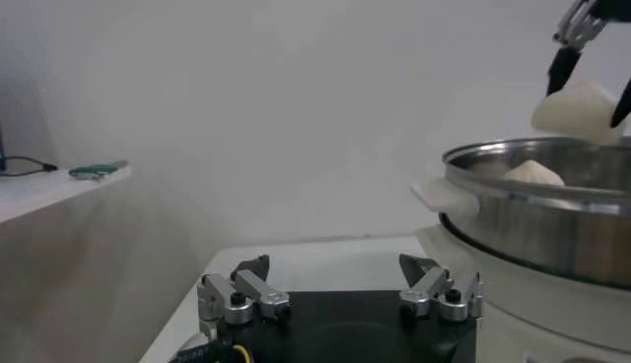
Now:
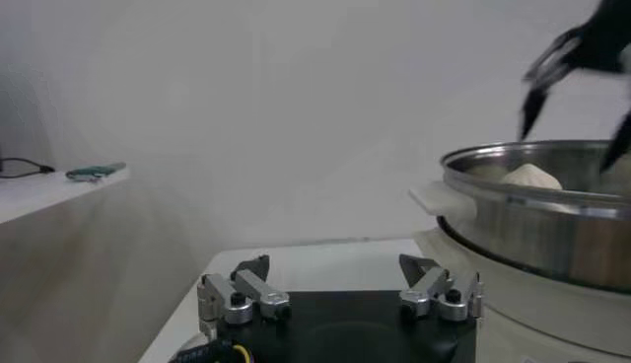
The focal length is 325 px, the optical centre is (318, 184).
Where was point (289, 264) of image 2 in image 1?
[290, 262]
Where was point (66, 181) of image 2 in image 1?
[69, 179]
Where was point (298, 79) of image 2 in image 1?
[299, 76]
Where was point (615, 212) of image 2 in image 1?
[618, 208]
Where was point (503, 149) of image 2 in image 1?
[505, 146]
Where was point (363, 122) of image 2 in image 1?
[364, 120]
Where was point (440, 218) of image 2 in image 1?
[442, 215]
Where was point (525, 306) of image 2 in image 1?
[527, 302]
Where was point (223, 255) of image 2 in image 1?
[224, 253]
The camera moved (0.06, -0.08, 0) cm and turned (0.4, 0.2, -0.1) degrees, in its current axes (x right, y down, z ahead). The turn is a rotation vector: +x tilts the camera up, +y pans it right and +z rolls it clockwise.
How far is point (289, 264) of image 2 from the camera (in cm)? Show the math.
In image 1: (290, 262)
Lens distortion: small
Without the rotation = (290, 262) rotated by (-0.4, -0.2, 0.1) degrees = (289, 264)
Disparity in x = 289 - 289 = 0 px, too small to triangulate
Depth ≈ 62.7 cm
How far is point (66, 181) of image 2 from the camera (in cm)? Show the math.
In image 1: (69, 179)
Lens distortion: small
Without the rotation = (69, 179) rotated by (-0.4, -0.2, 0.1) degrees = (67, 181)
Disparity in x = 67 - 66 = 1 px, too small to triangulate
Depth ≈ 49.7 cm
